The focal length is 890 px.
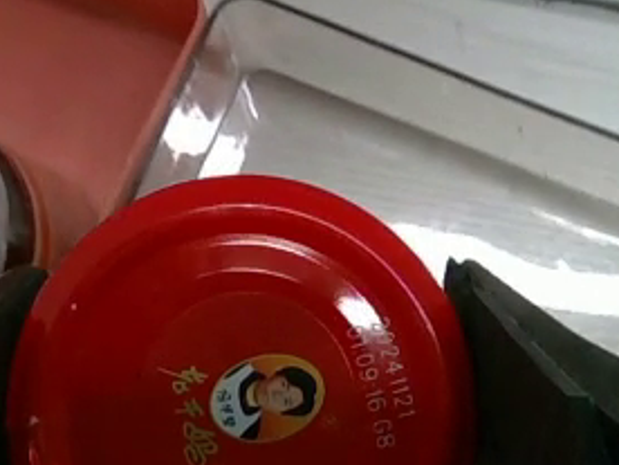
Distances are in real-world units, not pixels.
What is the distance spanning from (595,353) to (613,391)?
0.52 inches

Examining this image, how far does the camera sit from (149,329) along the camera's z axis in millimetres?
124

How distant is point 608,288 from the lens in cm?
26.9

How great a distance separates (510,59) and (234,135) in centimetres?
9.0

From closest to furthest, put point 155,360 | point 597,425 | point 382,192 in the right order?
point 597,425, point 155,360, point 382,192

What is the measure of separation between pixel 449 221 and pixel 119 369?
16.4cm

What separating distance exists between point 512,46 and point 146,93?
116 mm

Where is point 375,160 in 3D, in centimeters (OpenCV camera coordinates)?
(2.0, -2.2, 27.3)

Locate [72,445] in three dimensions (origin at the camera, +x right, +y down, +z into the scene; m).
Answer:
(-0.032, 0.029, 0.122)

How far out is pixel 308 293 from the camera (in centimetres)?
12.5

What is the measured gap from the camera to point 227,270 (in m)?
0.125

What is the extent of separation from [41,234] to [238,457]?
0.094 m

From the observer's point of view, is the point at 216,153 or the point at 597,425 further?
the point at 216,153

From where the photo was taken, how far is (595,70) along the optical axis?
0.911 feet

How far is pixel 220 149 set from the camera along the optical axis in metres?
0.274

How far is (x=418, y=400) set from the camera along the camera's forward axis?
124 millimetres

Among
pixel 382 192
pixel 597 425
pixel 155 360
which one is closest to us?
pixel 597 425

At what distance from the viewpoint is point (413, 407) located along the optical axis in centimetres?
12.4

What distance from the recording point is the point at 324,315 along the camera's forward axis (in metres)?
0.124

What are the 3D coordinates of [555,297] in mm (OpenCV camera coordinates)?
(73, 19, 268)

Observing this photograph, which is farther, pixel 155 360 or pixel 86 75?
pixel 86 75
